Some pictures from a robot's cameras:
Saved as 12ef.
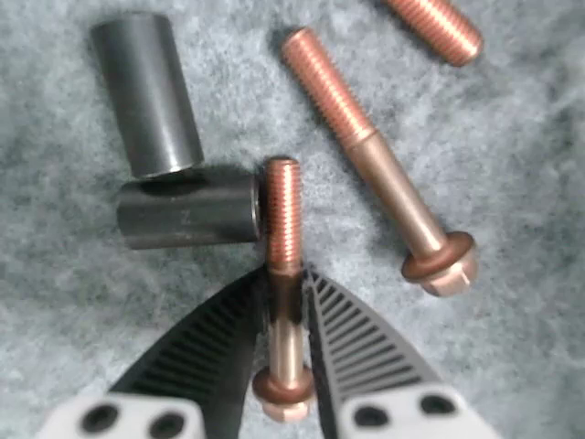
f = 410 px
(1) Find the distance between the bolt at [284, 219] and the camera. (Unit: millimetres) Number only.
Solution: 115
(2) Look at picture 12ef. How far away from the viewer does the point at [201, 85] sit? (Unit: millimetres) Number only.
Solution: 110
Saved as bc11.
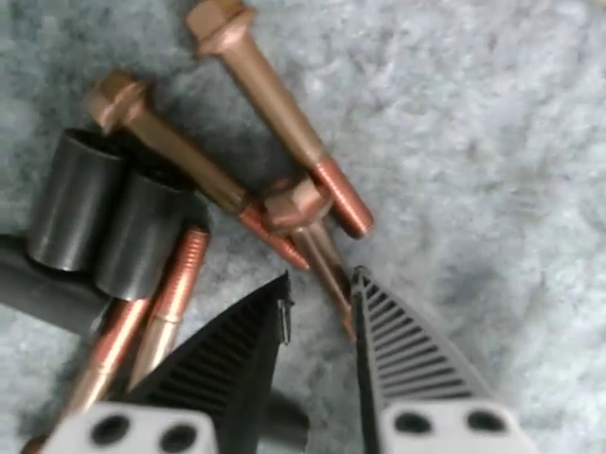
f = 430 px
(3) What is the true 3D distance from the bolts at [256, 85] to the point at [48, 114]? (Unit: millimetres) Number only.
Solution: 56
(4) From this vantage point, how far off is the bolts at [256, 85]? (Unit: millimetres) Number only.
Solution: 109
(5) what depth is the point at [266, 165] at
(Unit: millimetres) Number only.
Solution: 123
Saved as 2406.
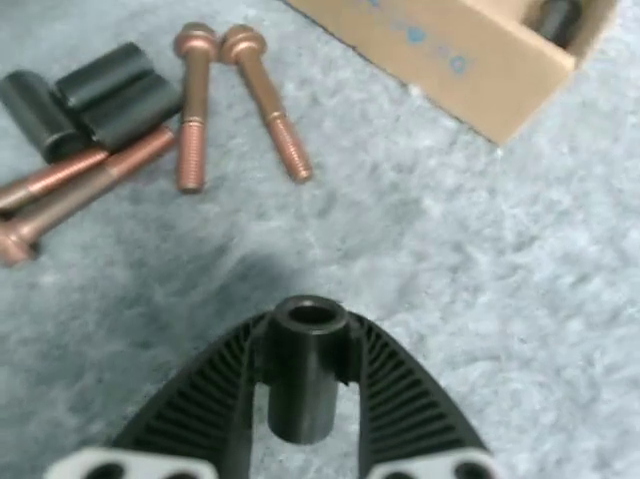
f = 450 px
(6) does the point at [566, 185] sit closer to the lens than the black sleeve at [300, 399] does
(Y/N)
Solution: N
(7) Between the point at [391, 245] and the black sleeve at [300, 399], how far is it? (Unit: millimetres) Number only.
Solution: 83
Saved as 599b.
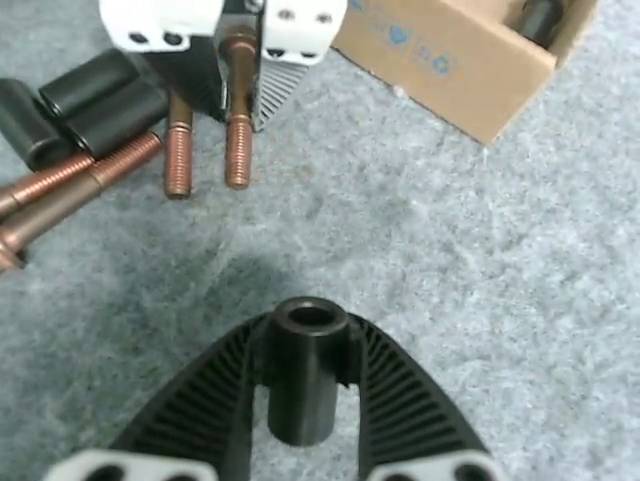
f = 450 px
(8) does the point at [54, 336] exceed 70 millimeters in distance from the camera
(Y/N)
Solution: Y
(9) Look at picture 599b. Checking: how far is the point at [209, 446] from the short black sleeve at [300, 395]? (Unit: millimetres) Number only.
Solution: 37
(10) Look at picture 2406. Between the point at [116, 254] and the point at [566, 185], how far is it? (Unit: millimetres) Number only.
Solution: 192
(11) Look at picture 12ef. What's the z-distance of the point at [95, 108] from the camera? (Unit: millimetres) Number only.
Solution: 109
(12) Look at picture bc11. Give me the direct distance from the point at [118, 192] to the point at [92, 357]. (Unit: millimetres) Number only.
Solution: 53
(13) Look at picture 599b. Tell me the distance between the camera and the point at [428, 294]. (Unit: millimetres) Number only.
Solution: 175
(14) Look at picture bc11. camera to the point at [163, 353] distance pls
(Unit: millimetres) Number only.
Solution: 129
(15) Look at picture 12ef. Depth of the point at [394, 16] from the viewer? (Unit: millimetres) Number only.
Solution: 103
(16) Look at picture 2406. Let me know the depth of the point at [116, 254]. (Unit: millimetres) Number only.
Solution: 160
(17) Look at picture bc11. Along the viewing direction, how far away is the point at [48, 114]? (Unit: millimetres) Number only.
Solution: 113
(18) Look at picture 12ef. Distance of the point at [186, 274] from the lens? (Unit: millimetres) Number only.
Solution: 125
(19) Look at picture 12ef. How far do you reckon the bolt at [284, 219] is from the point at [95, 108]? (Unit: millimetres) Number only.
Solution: 58
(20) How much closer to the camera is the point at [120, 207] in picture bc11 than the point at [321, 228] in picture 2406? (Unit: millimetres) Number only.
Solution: 67
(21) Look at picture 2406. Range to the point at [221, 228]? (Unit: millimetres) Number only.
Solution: 170
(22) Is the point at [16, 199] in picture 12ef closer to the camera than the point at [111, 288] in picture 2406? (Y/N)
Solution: Y
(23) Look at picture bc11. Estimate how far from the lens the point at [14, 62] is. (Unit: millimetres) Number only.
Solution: 109
